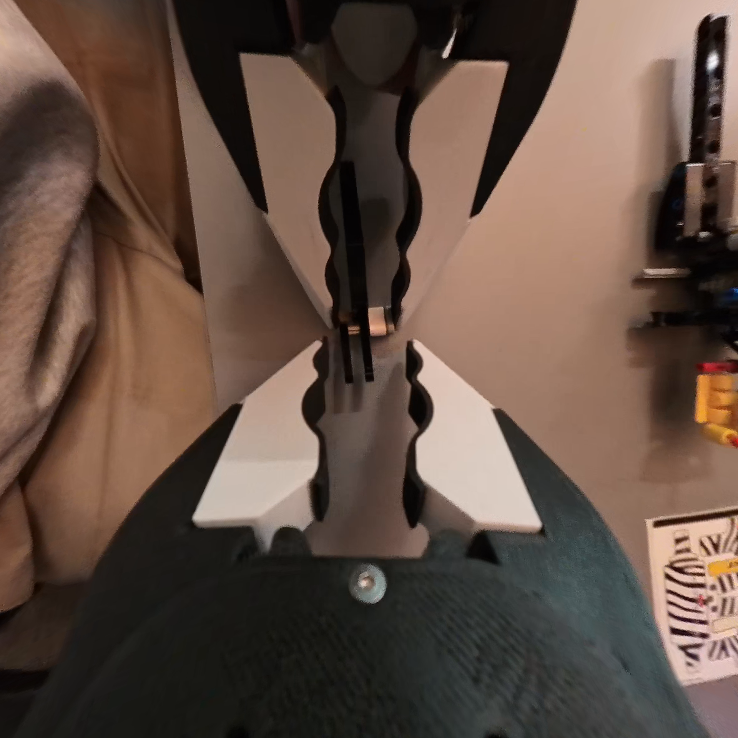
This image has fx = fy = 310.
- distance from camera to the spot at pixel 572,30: 0.155 meters
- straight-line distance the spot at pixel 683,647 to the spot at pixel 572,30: 0.347 meters
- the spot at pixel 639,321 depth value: 0.169 meters
